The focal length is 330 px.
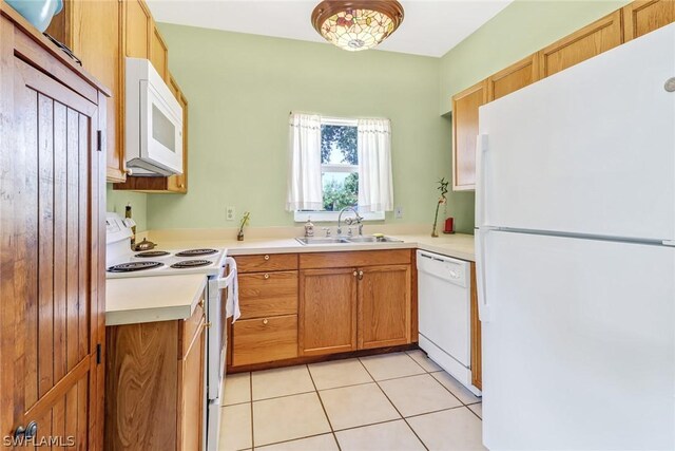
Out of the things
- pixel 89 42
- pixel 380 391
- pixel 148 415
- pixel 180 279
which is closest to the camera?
pixel 148 415

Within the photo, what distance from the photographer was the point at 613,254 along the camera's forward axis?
0.94 m

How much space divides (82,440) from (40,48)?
32.8 inches

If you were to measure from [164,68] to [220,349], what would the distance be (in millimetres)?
1690

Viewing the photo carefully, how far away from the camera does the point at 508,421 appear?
134 cm

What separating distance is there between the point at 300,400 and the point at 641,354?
1.62 meters

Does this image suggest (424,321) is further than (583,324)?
Yes

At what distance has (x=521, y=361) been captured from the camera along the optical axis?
127 cm

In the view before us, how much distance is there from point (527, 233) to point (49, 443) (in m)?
1.44

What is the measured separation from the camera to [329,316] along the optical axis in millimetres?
2342

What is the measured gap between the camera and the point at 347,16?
203 centimetres

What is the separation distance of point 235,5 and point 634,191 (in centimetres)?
256

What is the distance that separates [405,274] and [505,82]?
1450 millimetres

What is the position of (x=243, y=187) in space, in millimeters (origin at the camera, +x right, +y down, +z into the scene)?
(-784, -315, 2734)

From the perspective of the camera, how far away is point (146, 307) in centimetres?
94

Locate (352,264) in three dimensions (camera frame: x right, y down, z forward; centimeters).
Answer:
(11, 28, 237)

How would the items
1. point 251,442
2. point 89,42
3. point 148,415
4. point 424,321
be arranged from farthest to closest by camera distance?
1. point 424,321
2. point 251,442
3. point 89,42
4. point 148,415

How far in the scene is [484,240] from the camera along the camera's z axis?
4.67 feet

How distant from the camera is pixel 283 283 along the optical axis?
225 centimetres

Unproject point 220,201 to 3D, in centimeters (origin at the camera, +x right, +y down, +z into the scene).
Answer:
(-95, -20, 269)

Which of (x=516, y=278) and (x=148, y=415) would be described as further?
(x=516, y=278)

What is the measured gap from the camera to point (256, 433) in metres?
1.66

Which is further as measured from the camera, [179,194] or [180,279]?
[179,194]
